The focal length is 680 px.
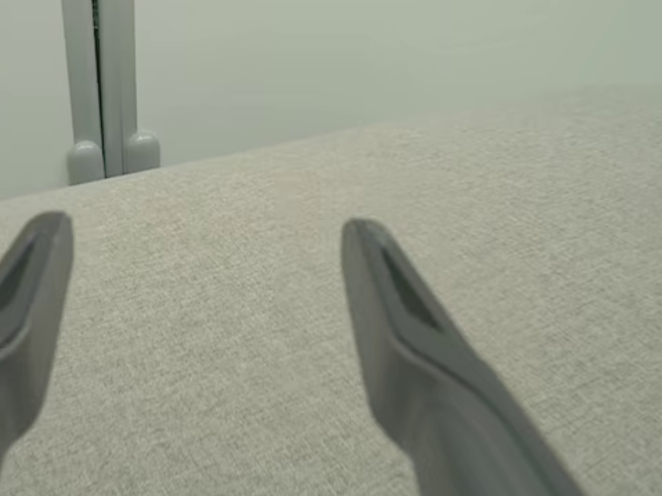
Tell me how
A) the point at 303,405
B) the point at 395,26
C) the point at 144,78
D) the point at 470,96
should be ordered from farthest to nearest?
the point at 470,96 → the point at 395,26 → the point at 144,78 → the point at 303,405

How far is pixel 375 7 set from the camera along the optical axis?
83.3 cm

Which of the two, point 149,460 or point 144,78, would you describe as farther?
point 144,78

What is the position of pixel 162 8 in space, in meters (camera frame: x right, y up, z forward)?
(-0.174, 0.252, 0.679)

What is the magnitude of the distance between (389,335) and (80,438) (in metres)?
0.152

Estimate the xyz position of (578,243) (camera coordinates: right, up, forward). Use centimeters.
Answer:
(11.4, 0.3, 34.9)

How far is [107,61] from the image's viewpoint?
673 mm

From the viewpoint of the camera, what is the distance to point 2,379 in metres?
0.073

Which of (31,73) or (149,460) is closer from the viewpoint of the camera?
(149,460)

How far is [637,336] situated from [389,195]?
135mm

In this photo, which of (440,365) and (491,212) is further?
(491,212)

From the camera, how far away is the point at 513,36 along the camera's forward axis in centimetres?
98.4

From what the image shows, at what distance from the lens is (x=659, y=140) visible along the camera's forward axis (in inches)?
19.46

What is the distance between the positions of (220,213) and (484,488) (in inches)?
11.05

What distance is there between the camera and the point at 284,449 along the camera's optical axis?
0.707ft

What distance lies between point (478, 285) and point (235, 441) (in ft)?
0.452

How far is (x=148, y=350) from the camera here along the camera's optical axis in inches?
9.58

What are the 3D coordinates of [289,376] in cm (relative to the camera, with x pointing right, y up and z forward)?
(-1.5, -4.5, 24.3)

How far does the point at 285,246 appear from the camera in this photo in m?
0.316

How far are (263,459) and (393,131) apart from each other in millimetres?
310

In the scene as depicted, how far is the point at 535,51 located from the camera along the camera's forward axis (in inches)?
40.36

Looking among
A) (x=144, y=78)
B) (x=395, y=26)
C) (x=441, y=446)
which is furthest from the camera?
(x=395, y=26)

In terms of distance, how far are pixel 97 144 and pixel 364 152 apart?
398mm
